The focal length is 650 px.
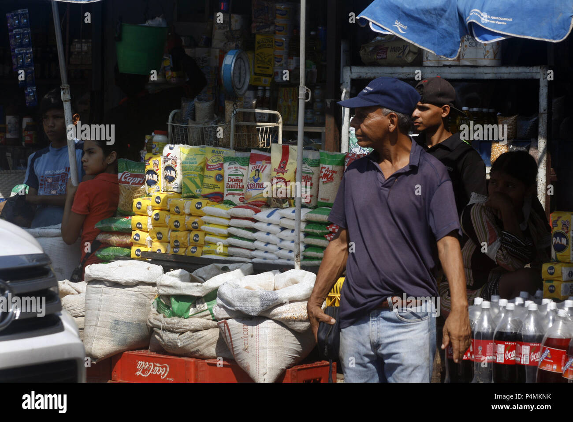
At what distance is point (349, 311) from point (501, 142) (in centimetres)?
407

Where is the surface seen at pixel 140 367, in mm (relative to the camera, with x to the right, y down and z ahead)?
(-1109, 1183, 4934)

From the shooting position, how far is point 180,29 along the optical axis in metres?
7.90

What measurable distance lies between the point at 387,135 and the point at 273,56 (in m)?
4.44

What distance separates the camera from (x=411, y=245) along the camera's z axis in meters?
3.02

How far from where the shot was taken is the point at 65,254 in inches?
244

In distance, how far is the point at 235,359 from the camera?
453 centimetres

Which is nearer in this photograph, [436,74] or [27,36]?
[436,74]

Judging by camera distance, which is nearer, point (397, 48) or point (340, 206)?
point (340, 206)

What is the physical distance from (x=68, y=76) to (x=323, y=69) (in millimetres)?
3402

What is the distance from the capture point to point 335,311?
3.24m

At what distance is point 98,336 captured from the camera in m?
4.99

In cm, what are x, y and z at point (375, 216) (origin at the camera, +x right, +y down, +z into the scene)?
(42, 3, 305)

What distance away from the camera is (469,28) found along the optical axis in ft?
12.7

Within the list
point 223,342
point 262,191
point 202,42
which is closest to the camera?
point 223,342

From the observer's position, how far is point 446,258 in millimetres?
2988

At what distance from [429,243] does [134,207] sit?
3660 millimetres

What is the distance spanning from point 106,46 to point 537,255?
19.2 feet

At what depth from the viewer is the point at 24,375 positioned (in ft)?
9.12

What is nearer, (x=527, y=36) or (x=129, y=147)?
(x=527, y=36)

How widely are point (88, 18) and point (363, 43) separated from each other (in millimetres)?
3369

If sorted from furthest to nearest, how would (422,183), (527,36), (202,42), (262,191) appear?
(202,42) > (262,191) > (527,36) > (422,183)

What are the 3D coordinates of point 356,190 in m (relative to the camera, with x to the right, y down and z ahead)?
(0.34, -0.10, 3.13)
